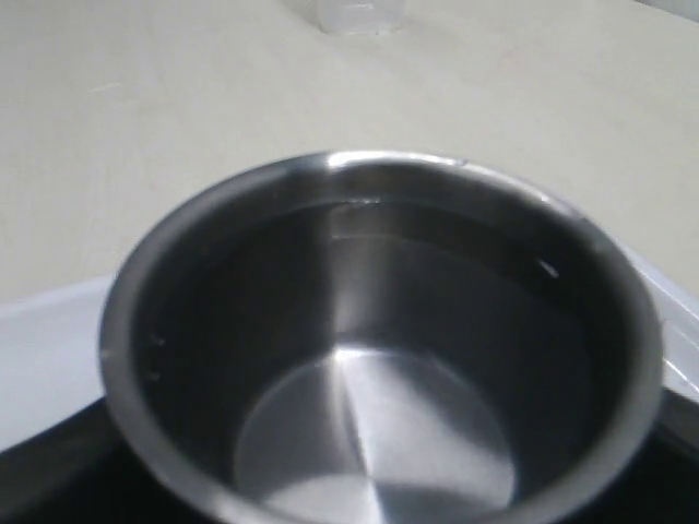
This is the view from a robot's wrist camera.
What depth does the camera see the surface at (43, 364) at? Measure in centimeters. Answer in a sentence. The surface at (43, 364) has a depth from the camera of 16.5 centimeters.
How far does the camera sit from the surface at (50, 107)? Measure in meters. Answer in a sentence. The surface at (50, 107) lies at roughly 0.300 meters from the camera.
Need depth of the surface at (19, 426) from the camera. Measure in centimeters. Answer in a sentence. In this image, the depth of the surface at (19, 426) is roughly 15.0 centimeters.
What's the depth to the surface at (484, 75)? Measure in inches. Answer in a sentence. In camera coordinates, the surface at (484, 75) has a depth of 13.0 inches.
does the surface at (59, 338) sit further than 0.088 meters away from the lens Yes
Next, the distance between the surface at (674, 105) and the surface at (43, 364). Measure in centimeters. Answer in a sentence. The 3D distance between the surface at (674, 105) and the surface at (43, 364) comes to 32.3 centimeters.
